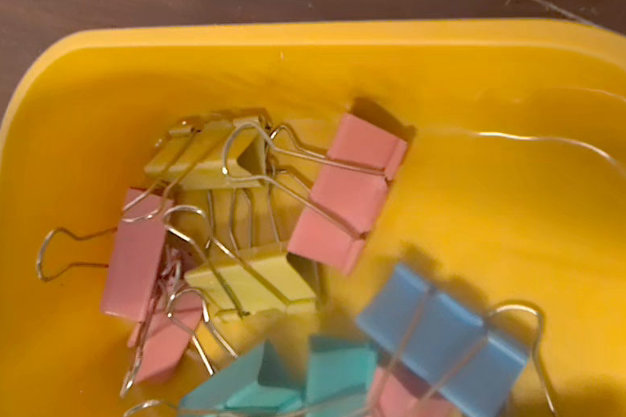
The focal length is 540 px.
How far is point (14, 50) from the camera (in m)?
0.321
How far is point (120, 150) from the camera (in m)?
0.246
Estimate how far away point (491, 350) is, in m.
0.172
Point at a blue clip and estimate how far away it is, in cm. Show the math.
Pixel: (452, 330)
Edge pixels: (420, 377), (468, 309)
Apparent span = √((468 - 420)² + (377 - 309)²) = 83 px
Actual span ≈ 2.6 cm
Distance = focal length × actual span / apparent span = 540 × 2.6 / 83 = 16.9 cm
